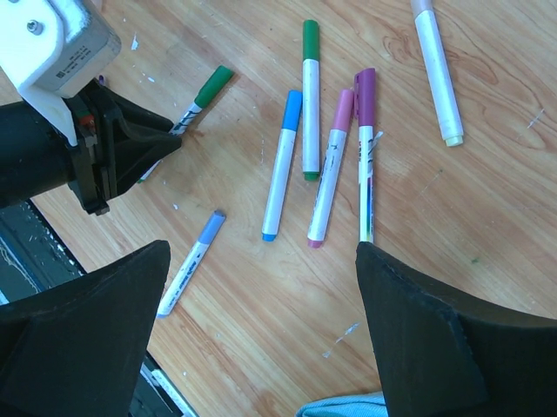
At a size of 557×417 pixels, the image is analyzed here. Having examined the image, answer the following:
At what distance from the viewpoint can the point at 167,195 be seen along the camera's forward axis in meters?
0.326

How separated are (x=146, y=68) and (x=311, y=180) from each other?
200mm

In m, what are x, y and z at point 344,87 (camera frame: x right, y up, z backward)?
(0.052, 0.092, -0.260)

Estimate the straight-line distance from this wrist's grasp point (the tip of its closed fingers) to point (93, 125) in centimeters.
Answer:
12.8

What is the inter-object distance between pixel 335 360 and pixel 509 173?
19.0cm

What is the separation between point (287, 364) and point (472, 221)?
0.187m

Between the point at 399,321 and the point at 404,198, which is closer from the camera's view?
the point at 399,321

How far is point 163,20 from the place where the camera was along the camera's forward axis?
31.8 centimetres

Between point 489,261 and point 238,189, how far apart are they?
7.84 inches

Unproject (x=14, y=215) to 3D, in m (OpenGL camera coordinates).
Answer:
(-0.322, -0.011, -0.412)

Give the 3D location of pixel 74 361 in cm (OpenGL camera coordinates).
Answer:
(-4.9, -3.8, -8.1)

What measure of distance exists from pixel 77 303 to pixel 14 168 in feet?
0.516

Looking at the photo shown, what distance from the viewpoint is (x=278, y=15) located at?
0.276 metres

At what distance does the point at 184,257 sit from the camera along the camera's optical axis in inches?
12.70

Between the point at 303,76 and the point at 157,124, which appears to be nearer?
the point at 303,76

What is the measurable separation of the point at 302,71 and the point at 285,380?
0.260m

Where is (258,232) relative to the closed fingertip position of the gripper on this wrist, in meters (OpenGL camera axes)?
(-0.009, -0.003, -0.144)

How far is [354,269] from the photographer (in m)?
0.264

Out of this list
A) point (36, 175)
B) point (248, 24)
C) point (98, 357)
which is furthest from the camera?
point (248, 24)

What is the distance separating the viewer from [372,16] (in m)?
0.249

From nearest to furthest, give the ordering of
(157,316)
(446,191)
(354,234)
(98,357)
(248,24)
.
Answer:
1. (98,357)
2. (446,191)
3. (354,234)
4. (248,24)
5. (157,316)

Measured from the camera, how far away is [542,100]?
215 millimetres

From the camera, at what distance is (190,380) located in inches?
12.91

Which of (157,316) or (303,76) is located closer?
(303,76)

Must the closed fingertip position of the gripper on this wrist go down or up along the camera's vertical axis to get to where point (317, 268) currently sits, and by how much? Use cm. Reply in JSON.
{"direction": "down", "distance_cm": 3.1}

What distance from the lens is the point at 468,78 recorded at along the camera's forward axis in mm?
229

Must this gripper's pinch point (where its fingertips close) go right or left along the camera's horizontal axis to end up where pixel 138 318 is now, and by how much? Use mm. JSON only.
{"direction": "left", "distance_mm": 42}
